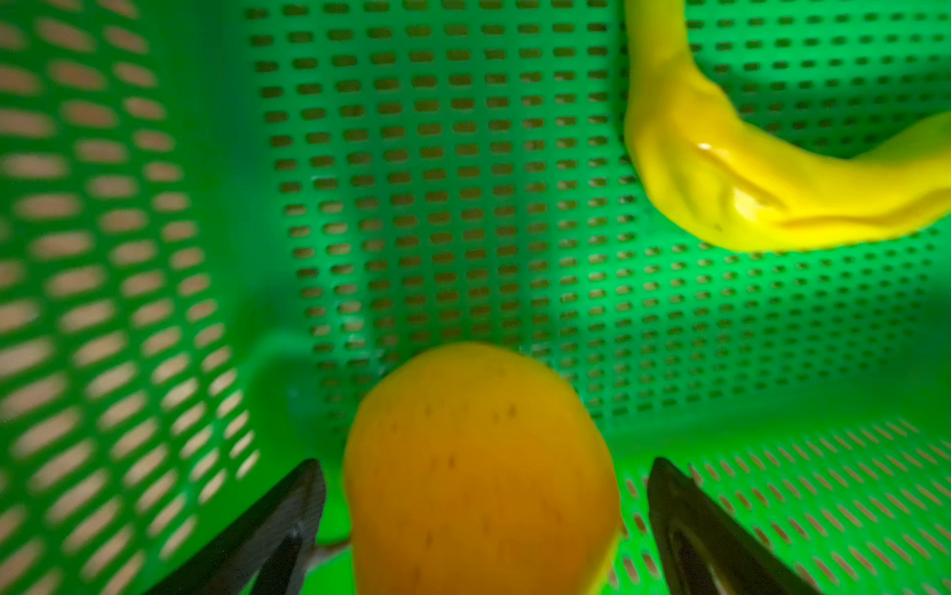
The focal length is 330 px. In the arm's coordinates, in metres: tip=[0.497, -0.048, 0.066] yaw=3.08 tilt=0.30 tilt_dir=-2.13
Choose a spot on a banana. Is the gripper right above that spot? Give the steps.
Banana: pixel (746, 196)
Going straight down, the gripper lands at: (463, 396)
Offset right in the picture ≈ 0.080 m
Offset up in the picture ≈ 0.073 m
Picture right, in the arm's axes = (cos(yaw), sin(yaw)) = (cos(3.08), sin(3.08)) = (-0.998, 0.062)
Picture up, in the arm's axes = (-sin(yaw), cos(yaw)) = (-0.062, -0.998)
Move = offset right × picture right + offset up × picture up = 0.080 × (-0.998, 0.062) + 0.073 × (-0.062, -0.998) = (-0.084, -0.068) m
Goal = tip + move = (0.497, -0.048) + (-0.084, -0.068) = (0.413, -0.116) m
Distance to move = √((-0.084)² + (-0.068)²) = 0.108 m
Lined up (within 0.02 m)? 0.108 ≥ 0.02, so no
